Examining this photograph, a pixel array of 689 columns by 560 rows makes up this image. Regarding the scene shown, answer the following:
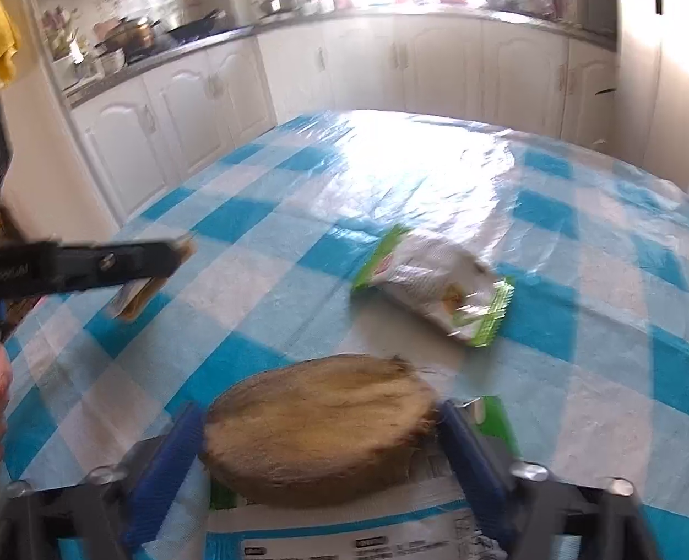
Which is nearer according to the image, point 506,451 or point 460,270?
point 506,451

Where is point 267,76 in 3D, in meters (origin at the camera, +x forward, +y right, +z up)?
(1.749, -0.432, 1.234)

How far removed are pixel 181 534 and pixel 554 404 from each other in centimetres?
16.8

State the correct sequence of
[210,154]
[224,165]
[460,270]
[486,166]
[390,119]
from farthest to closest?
[210,154] > [390,119] > [224,165] > [486,166] > [460,270]

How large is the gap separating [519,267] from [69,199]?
1133mm

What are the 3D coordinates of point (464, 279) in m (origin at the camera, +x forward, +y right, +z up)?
(0.166, 0.061, 0.001)

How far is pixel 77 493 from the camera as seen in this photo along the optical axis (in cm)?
4.9

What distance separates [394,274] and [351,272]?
3.7 centimetres

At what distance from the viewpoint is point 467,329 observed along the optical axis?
0.492 ft

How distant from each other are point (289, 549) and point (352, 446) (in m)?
0.042

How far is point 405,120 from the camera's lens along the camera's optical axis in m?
0.399

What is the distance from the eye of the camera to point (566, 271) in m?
0.183

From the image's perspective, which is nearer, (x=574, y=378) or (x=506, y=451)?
(x=506, y=451)

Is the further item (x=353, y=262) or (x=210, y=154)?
(x=210, y=154)

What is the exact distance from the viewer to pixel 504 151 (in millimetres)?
318

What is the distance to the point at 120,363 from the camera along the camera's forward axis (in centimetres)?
16.1

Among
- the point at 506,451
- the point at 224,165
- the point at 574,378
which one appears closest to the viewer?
the point at 506,451

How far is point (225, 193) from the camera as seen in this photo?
29.5 centimetres

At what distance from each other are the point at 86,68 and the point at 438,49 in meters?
1.495

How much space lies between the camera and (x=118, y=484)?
0.184 feet

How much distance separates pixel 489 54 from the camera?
1.213 meters

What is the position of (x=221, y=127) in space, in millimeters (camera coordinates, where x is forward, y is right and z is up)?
(1592, -630, 822)

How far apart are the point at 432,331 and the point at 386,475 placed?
0.082 meters
